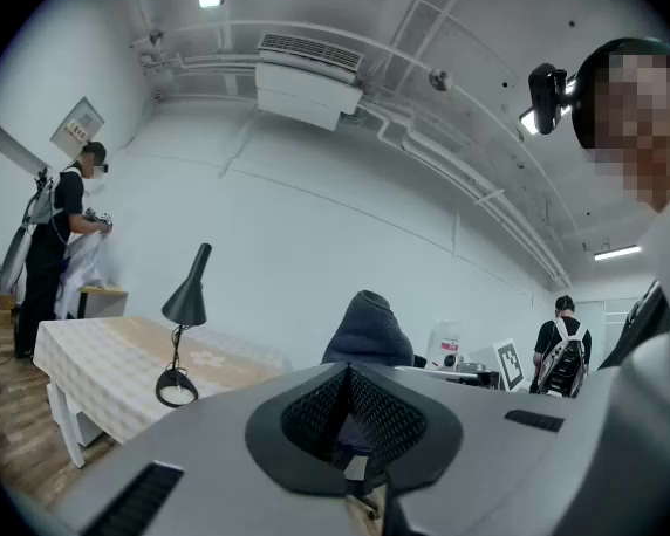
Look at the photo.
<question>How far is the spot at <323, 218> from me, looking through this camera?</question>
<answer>Approx. 159.0 centimeters.</answer>
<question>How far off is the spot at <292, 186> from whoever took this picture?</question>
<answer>Approx. 157.9 centimeters.</answer>
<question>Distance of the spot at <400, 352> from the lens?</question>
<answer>Approx. 16.3 centimeters.</answer>
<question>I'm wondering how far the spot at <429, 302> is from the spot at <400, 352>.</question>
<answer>Approx. 179.5 centimeters.</answer>
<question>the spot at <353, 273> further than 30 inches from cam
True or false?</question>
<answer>True.</answer>
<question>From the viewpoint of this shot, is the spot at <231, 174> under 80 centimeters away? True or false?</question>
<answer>False.</answer>
